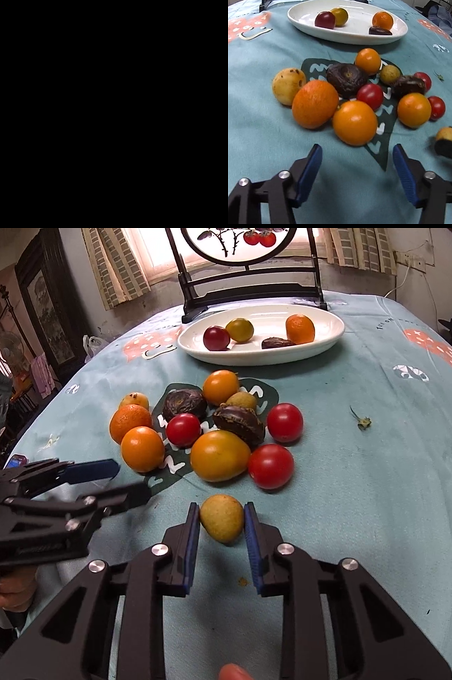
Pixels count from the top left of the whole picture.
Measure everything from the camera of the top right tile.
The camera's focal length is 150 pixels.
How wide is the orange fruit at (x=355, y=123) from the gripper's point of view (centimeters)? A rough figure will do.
4 centimeters

